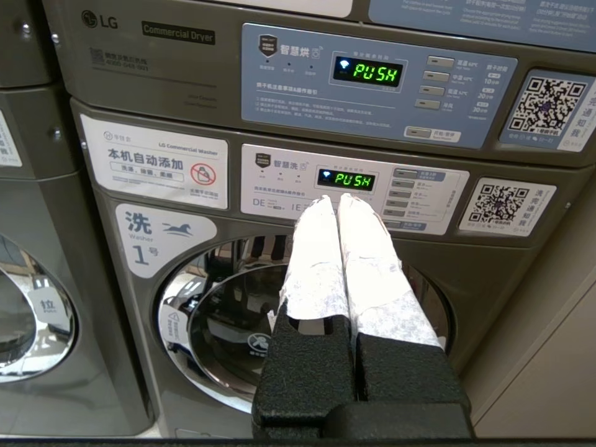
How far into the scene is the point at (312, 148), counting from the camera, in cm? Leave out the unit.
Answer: 48.3
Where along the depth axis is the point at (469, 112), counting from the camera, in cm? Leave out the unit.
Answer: 44.1
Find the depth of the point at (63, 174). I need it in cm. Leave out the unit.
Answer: 59.4
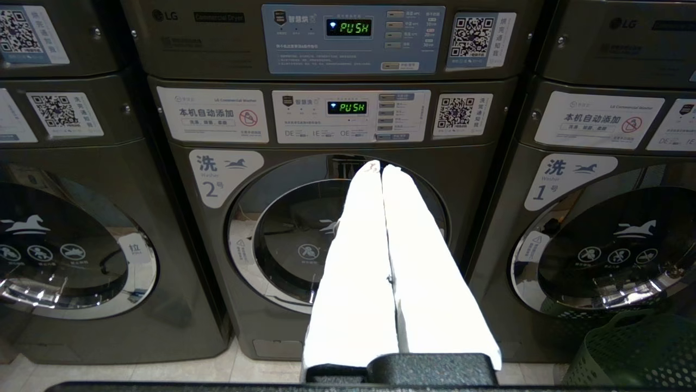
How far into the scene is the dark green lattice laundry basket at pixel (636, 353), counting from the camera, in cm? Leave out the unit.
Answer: 118.2
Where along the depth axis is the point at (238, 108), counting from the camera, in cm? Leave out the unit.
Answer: 63.4
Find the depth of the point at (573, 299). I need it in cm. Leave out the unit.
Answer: 99.2
